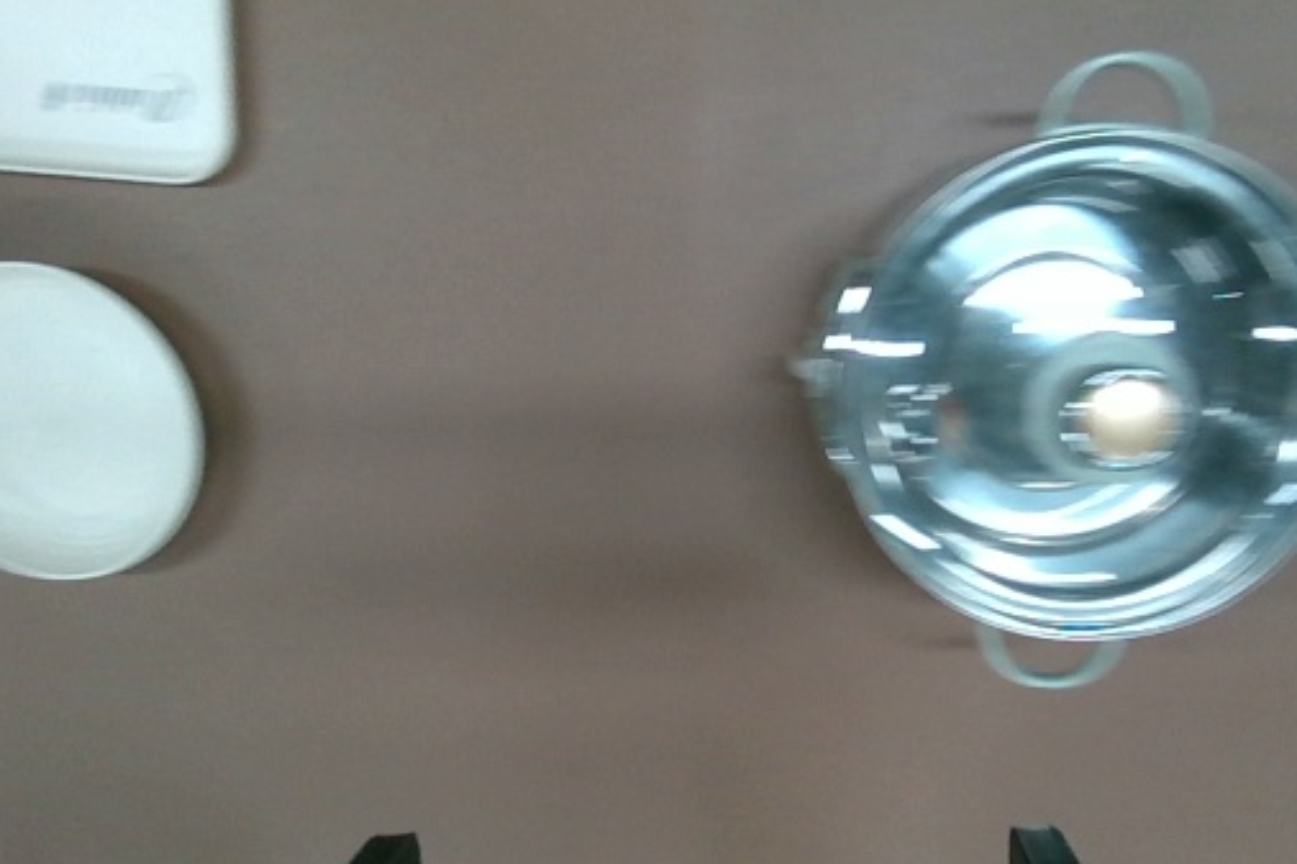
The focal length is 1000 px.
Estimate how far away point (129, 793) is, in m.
0.689
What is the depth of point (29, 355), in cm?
61.8
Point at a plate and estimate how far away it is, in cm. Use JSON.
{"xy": [62, 419], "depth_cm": 62.7}
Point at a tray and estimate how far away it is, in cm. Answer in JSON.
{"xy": [85, 21], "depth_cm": 57.0}
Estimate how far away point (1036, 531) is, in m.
0.554
